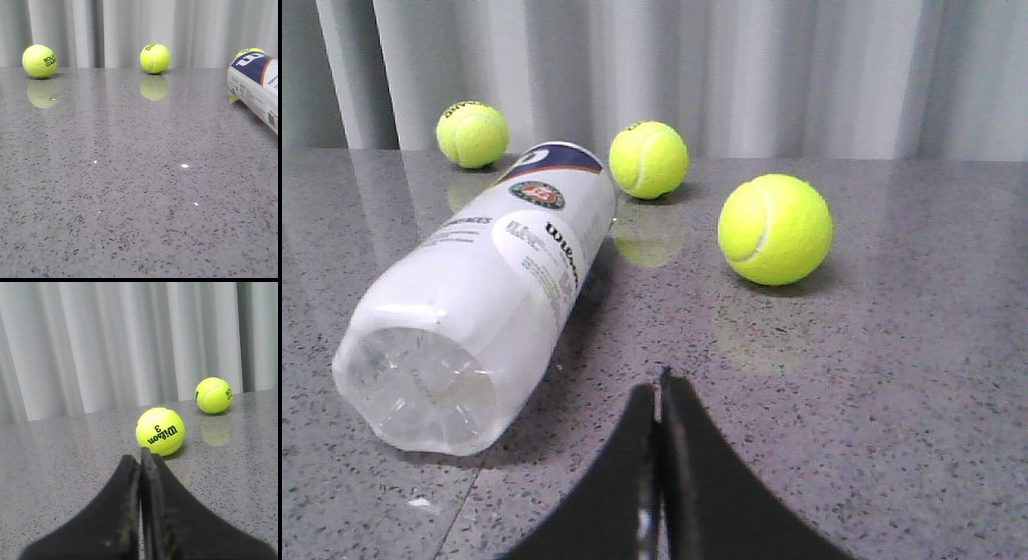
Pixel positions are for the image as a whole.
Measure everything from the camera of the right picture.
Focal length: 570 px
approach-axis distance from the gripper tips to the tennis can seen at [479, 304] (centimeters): 8.9
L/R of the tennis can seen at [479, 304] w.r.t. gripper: left
